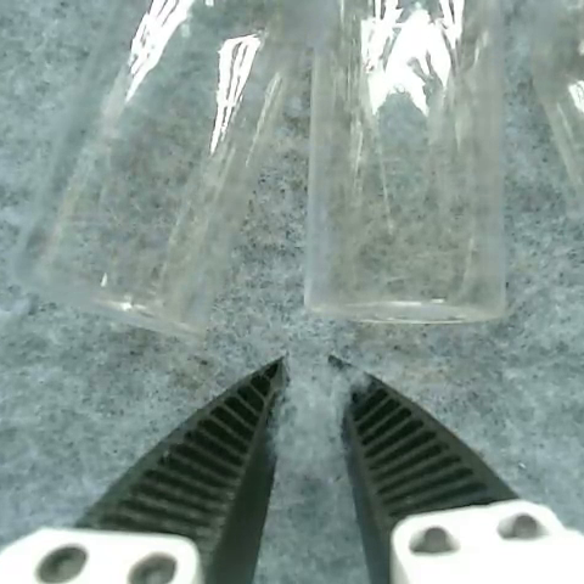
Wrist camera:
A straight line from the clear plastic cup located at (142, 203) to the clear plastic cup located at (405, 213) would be 7 centimetres long.
